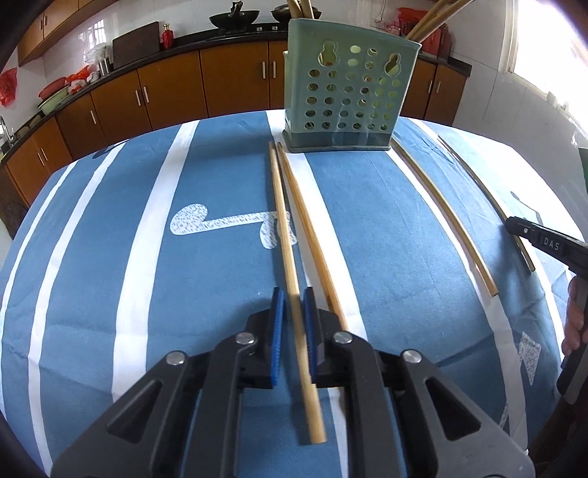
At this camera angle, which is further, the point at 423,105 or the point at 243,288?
the point at 423,105

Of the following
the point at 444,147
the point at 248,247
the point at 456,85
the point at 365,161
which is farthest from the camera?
the point at 456,85

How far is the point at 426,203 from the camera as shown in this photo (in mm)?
190

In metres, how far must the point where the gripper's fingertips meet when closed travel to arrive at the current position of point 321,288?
0.019

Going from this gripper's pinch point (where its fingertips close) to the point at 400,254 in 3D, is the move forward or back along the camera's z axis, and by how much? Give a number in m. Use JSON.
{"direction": "forward", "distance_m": 0.021}

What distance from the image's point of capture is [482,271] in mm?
138

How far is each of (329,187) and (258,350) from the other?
155mm

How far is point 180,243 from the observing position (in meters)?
0.152

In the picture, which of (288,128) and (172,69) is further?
(172,69)

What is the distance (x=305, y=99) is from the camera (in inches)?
7.23

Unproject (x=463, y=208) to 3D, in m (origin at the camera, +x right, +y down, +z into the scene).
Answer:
(0.181, -0.033, 0.189)

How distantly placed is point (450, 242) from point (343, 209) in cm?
10.0

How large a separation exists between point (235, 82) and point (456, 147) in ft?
3.919

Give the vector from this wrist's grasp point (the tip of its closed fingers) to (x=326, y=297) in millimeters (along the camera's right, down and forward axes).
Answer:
(20, -1, 0)

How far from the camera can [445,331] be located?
11.5cm

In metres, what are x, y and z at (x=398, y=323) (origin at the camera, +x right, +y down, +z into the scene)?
(0.064, 0.051, 0.121)

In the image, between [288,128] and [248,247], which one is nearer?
[248,247]

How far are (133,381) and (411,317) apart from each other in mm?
177

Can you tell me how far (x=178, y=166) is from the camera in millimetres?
215

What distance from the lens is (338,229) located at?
165mm

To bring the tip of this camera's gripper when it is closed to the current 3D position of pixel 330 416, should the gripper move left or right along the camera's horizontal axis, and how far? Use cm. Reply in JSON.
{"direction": "right", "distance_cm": 1.9}

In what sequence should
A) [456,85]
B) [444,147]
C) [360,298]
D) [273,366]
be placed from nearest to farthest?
[273,366]
[360,298]
[444,147]
[456,85]

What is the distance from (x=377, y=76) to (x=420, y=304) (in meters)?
0.207

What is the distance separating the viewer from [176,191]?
18.9cm

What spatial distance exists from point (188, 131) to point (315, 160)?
0.191 m

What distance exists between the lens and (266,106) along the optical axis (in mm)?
1184

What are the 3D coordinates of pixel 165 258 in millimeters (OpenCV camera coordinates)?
(-92, 13, 144)
